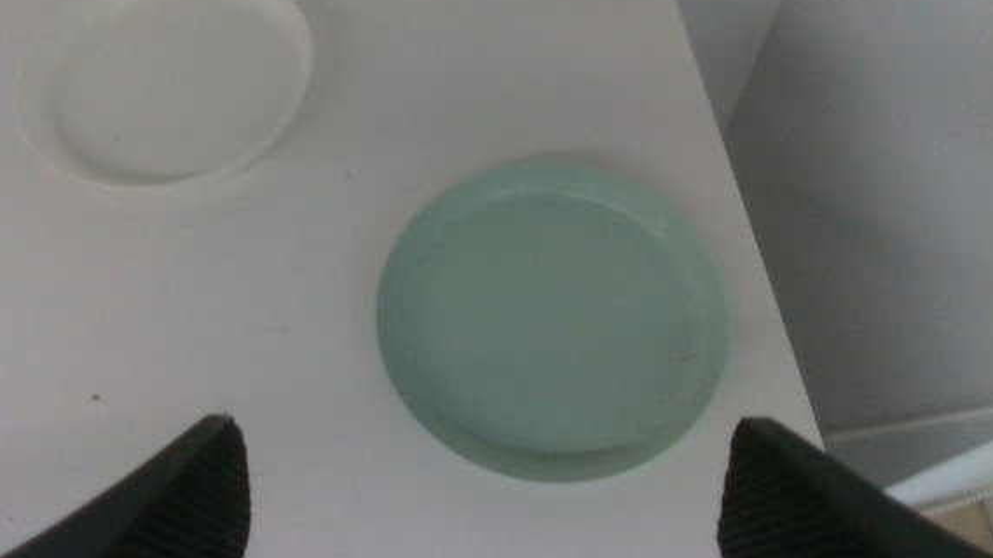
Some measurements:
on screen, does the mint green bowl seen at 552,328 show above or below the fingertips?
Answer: above
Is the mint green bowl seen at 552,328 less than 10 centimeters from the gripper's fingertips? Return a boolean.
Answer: false
